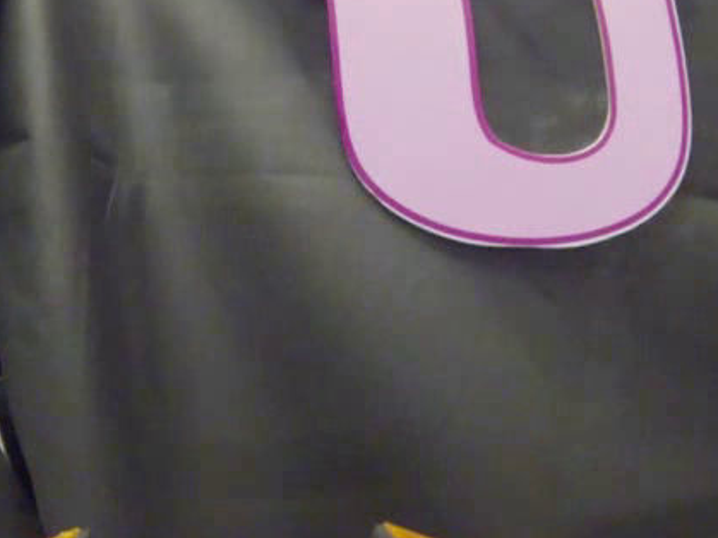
The point at 113,338 lies at roughly three hundred thirteen millimetres from the camera.
The point at 576,139 has a depth from the camera of three hundred nineteen millimetres.
The depth of the point at 108,223 is three hundred eleven millimetres.
The camera sees the point at 213,334 at a depth of three hundred twenty-seven millimetres.
Measured from the camera, the point at 281,537 is three hundred thirty-four millimetres away.
The point at 696,101 sits three hundred fourteen millimetres from the camera.
